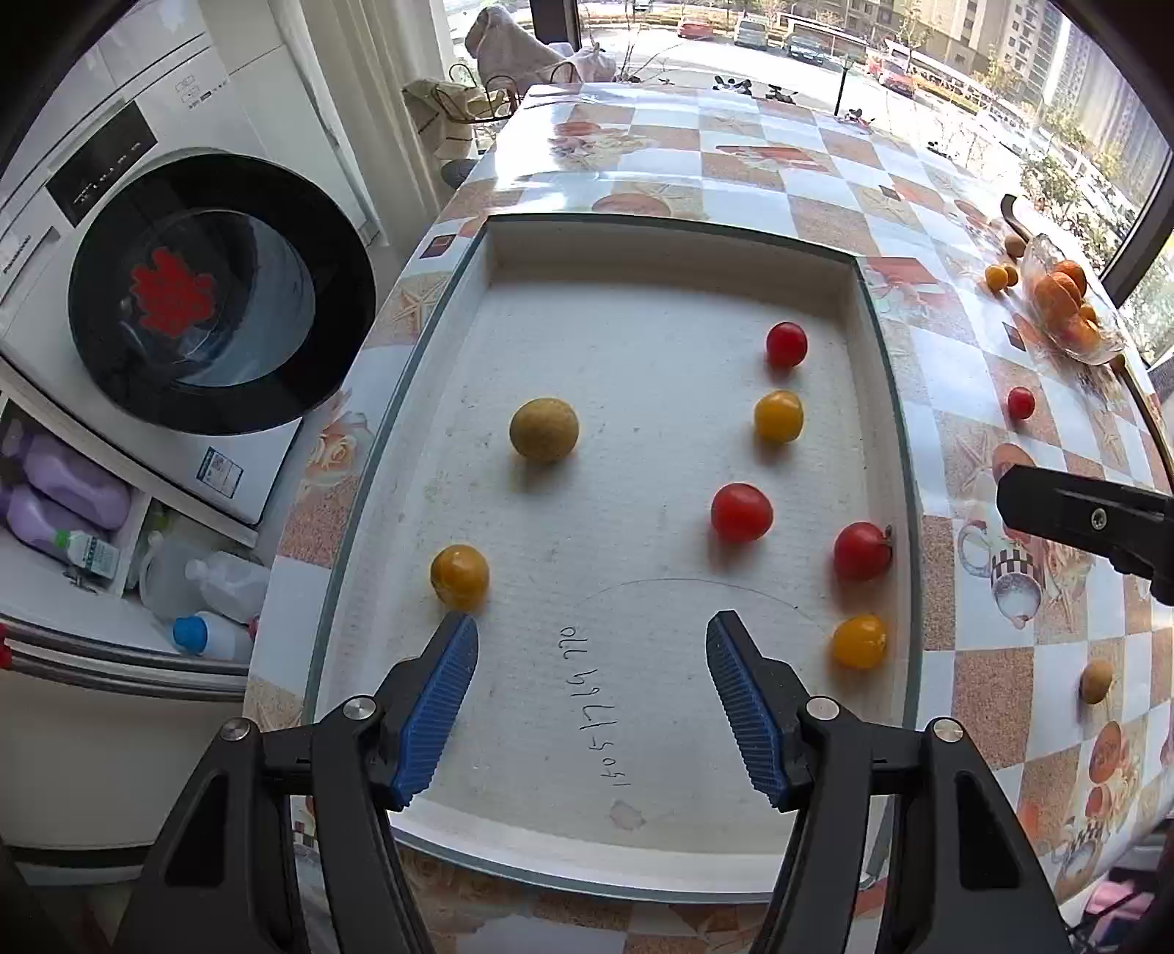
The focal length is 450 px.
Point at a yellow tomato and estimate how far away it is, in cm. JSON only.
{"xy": [459, 577], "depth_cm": 15.4}
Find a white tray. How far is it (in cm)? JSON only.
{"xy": [660, 249], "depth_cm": 21.9}
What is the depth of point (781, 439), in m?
0.18
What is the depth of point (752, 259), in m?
0.21
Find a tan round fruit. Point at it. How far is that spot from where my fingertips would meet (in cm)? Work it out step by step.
Where the fingertips would meet: pixel (590, 620), depth ≈ 13.1 cm
Tan round fruit: pixel (543, 430), depth ≈ 17.0 cm
Ahead = object depth - fingertip depth = 17.0 - 13.1 = 3.9 cm
Right of the fingertips ≈ -1.8 cm
Down from the fingertips ≈ -6.2 cm
Distance = √(ahead² + right² + down²) = √(3.9² + (-1.8)² + (-6.2)²) = 7.5 cm
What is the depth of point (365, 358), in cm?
23.0
